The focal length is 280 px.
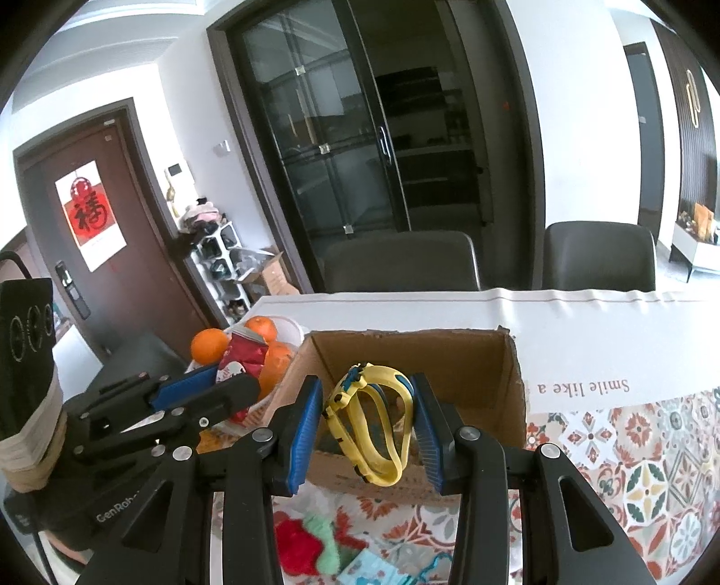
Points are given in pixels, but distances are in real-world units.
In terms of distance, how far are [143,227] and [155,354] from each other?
1.256 metres

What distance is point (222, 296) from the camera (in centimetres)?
178.0

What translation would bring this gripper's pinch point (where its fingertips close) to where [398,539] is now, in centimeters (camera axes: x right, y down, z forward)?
(3.5, 20.8, 8.9)

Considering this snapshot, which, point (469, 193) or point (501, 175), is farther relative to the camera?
point (469, 193)

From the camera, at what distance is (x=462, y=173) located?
262.0 cm

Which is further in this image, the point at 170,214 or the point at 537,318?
the point at 170,214

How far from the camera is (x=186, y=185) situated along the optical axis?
1438mm

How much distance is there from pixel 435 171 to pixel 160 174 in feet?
8.668

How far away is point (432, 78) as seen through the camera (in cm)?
210.5

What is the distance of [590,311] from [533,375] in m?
0.207

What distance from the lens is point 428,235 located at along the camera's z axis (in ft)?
1.812

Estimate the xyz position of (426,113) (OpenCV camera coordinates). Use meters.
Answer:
(0.687, -2.145, 2.405)

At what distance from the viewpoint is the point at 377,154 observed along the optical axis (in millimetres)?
1216

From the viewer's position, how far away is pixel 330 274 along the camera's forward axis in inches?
25.96

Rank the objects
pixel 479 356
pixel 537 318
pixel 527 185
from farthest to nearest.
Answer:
1. pixel 527 185
2. pixel 537 318
3. pixel 479 356

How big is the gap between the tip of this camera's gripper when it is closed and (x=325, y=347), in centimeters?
18.2

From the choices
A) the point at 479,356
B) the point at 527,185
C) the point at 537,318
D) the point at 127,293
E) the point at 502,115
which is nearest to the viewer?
the point at 479,356

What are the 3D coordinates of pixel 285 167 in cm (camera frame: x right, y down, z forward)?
(-45.0, -81.4, 138.8)

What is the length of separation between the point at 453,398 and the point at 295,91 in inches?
60.85

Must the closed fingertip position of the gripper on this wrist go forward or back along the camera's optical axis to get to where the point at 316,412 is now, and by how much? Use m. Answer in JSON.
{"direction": "back", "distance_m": 0.032}

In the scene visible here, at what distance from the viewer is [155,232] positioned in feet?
4.626

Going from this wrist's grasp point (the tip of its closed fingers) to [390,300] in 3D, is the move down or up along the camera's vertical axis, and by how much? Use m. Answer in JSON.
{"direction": "up", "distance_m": 0.056}

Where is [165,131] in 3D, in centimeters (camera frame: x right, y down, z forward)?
(-131.7, -118.8, 118.7)

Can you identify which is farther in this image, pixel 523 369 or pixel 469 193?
pixel 469 193

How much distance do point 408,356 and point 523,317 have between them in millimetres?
282

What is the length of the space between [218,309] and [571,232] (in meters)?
2.027

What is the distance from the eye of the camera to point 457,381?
291mm
